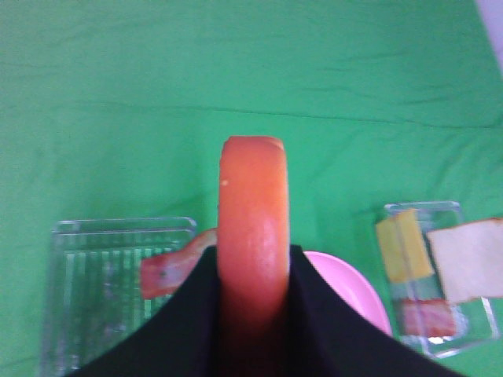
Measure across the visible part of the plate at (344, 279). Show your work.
True span ≈ 12.5 cm
Opposite edges: (316, 251), (389, 324)
Span in pixels = √((389 − 316)² + (324 − 251)²) = 103 px
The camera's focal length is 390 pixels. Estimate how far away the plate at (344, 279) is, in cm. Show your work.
Distance from the camera = focal length × true span / span in pixels = 390 × 12.5 / 103 = 47.3 cm
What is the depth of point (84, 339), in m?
0.367
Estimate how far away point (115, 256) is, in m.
0.406
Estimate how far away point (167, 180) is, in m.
0.462
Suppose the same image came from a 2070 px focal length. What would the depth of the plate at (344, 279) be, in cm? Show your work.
Distance from the camera = focal length × true span / span in pixels = 2070 × 12.5 / 103 = 251.2 cm
